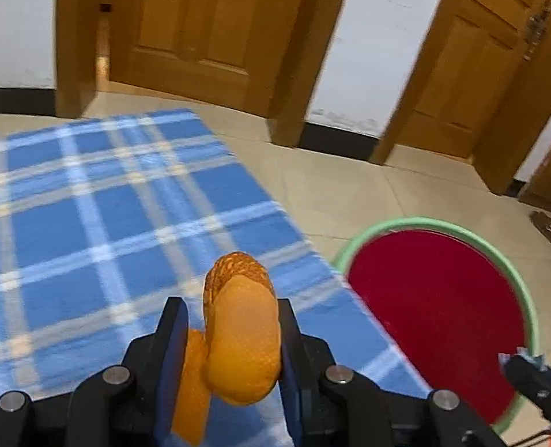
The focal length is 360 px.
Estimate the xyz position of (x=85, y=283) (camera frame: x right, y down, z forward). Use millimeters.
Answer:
(-116, 38, 193)

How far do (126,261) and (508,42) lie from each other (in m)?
2.065

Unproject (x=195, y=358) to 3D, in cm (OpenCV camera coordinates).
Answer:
(-2.4, 4.2, 10.1)

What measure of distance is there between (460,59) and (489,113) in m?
0.462

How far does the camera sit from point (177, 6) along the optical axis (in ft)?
4.023

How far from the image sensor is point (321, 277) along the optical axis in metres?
0.255

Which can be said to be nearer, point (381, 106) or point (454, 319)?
point (454, 319)

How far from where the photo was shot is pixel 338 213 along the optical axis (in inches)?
48.73

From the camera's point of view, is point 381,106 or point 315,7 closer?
point 315,7

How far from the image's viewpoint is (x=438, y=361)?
0.423 m

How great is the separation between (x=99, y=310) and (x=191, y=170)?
6.04 inches

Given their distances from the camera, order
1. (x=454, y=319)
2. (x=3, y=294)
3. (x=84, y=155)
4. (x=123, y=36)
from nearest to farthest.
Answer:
(x=3, y=294) < (x=84, y=155) < (x=454, y=319) < (x=123, y=36)

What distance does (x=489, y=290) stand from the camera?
1.165 ft

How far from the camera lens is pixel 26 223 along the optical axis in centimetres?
20.7

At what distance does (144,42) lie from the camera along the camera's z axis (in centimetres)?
133.4

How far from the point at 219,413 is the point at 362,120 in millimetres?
1396

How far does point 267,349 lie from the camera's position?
9.0 cm

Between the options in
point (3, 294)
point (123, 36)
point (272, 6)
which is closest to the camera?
point (3, 294)

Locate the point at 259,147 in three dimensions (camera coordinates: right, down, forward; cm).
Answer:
(-6.3, -30.3, 138.7)

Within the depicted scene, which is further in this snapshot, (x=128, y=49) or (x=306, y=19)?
(x=128, y=49)

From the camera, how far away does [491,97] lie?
166.7cm

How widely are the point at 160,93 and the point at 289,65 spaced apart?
61.3 centimetres
